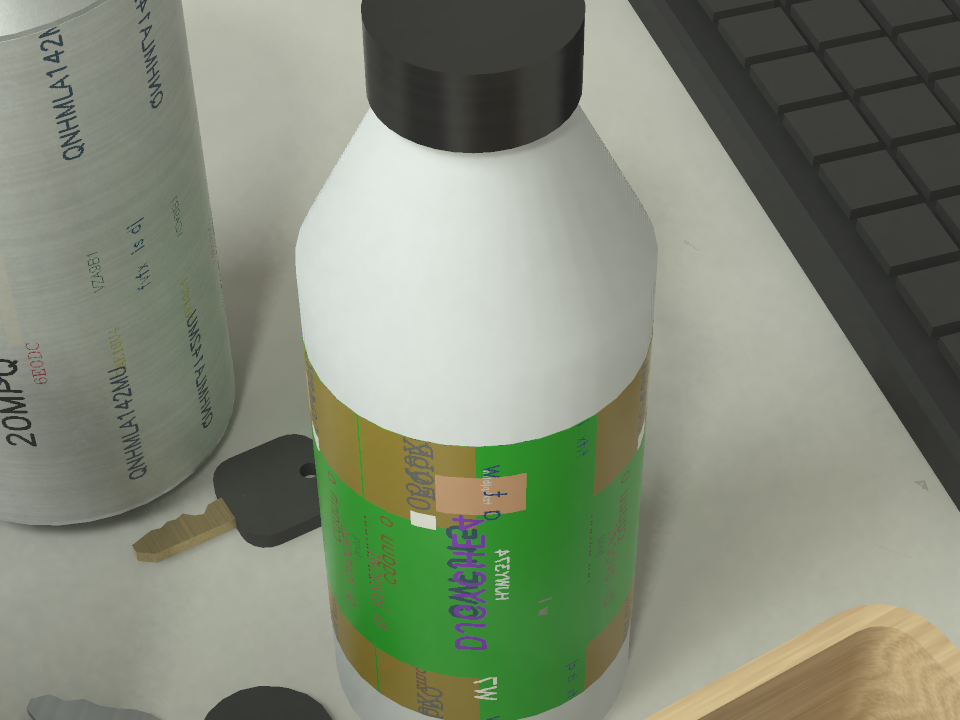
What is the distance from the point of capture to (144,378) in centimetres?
36.4

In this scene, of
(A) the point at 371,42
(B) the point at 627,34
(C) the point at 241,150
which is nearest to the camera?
(A) the point at 371,42

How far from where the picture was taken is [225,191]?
45.7 cm

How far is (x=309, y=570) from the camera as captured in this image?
1.241 feet

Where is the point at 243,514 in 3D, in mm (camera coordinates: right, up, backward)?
(-46, -30, -383)

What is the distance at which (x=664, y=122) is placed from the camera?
1.552 feet

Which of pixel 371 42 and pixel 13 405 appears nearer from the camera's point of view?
pixel 371 42

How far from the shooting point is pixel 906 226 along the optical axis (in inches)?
16.56

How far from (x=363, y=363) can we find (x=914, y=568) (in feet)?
0.472

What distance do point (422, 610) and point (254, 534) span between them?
0.073m

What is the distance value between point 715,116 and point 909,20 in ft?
0.177

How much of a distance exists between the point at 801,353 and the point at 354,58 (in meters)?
0.144

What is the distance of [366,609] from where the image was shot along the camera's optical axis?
0.326 meters

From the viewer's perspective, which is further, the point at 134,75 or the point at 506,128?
the point at 134,75

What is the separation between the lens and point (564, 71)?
0.260m

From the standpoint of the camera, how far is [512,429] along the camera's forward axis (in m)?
0.284

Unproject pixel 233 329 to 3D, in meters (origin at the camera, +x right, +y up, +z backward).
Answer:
(-0.053, 0.007, -0.425)
